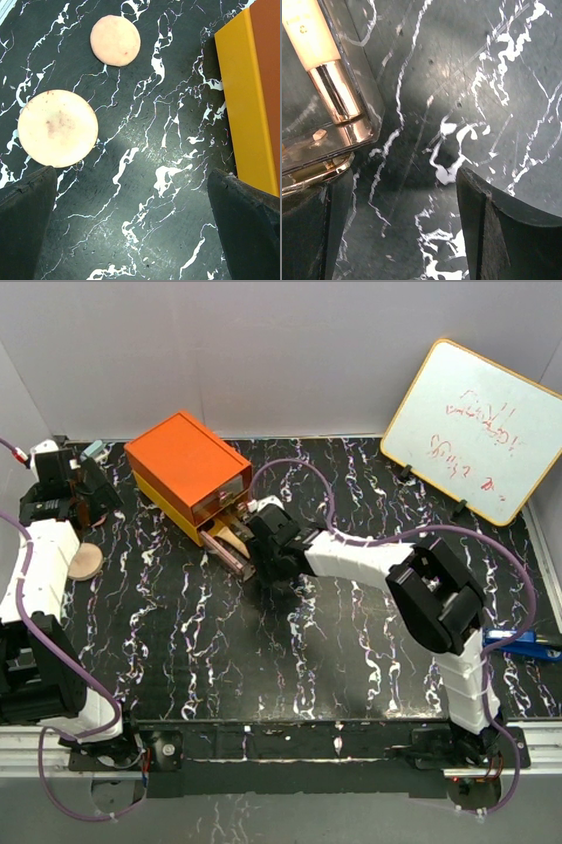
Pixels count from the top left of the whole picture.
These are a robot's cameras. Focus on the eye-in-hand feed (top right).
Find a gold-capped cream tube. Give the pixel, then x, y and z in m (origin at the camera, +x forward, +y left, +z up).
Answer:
(320, 58), at (0.125, 0.050, 0.040)

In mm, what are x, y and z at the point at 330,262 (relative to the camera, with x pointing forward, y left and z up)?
(109, 41, -54)

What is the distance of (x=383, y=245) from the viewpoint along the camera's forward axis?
0.171 meters

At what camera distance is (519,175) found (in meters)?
0.166

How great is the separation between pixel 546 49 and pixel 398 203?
129 mm

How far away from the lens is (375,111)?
0.482ft

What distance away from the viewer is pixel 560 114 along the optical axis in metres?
0.157

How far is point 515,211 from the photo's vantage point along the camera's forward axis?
0.081m

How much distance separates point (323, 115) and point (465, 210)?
0.312ft

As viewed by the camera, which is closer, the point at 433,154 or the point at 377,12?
the point at 377,12

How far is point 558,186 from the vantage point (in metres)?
0.170

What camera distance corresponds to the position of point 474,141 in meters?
0.157

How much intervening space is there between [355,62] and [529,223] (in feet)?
0.384

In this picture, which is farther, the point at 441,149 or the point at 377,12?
the point at 441,149

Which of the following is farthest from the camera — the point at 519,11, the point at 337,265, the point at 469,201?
the point at 337,265

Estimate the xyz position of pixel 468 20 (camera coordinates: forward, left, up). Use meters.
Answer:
(0.139, -0.025, 0.065)

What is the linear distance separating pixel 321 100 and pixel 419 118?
2.24 inches

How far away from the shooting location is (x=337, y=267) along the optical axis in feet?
0.568
